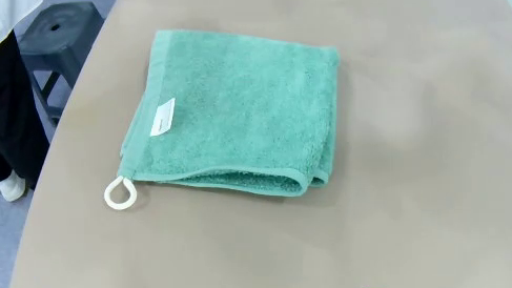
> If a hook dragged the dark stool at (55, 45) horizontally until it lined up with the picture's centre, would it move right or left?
right
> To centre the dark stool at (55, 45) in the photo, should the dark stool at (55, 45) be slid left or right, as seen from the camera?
right
